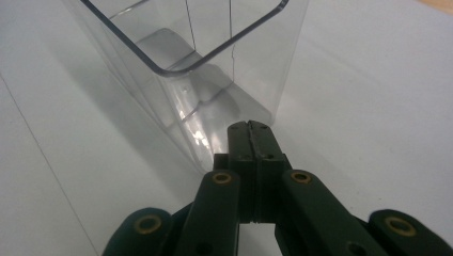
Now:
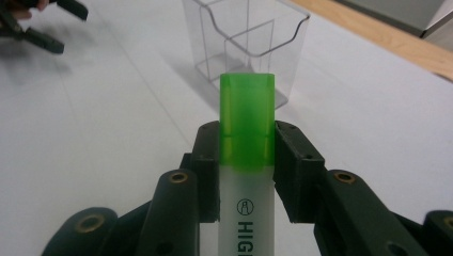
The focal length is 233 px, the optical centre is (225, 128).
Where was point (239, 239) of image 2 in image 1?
moved
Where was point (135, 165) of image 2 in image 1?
out of view
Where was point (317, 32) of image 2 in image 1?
out of view
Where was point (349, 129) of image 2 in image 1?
[391, 168]
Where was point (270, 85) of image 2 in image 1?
moved
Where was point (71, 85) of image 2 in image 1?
out of view
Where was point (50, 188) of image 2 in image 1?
out of view
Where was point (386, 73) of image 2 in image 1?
[429, 45]
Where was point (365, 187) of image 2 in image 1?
on the gripper
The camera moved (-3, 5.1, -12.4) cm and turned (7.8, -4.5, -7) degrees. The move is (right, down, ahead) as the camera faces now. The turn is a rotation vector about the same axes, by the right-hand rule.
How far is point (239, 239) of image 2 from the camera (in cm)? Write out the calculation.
Match in image 1: it moved, so can't triangulate
Estimated depth ≈ 9.4 cm
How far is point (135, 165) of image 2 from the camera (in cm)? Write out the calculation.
Match in image 1: out of view, so can't triangulate
Estimated depth ≈ 22.9 cm
